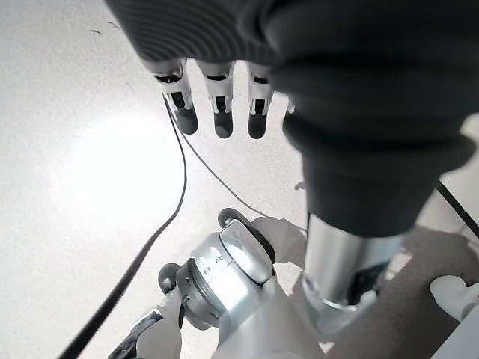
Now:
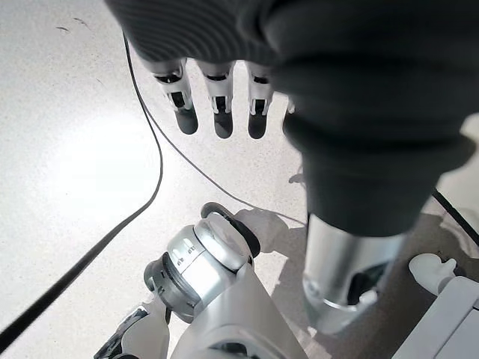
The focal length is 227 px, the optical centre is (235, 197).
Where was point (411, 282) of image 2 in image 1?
[432, 305]
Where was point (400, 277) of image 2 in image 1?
[421, 299]
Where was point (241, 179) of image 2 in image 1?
[260, 186]
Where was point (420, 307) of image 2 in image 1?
[440, 331]
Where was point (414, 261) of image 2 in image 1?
[435, 283]
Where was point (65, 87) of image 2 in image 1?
[95, 88]
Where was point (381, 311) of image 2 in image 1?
[397, 332]
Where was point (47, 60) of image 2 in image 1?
[80, 62]
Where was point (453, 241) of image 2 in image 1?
out of view
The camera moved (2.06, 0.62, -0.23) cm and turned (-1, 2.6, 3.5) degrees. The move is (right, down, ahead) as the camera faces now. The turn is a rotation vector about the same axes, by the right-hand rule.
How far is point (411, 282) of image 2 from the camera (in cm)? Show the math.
In image 1: (432, 305)
Lens distortion: small
Without the rotation = (432, 305) rotated by (1, -2.6, -3.5) degrees = (419, 285)
Disparity in x = 419 - 411 = 8 px, too small to triangulate
Depth ≈ 63.3 cm
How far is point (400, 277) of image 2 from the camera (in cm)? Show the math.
In image 1: (421, 299)
Lens distortion: small
Without the rotation = (421, 299) rotated by (1, -2.6, -3.5) degrees = (409, 280)
Disparity in x = 409 - 400 = 9 px, too small to triangulate
Depth ≈ 63.3 cm
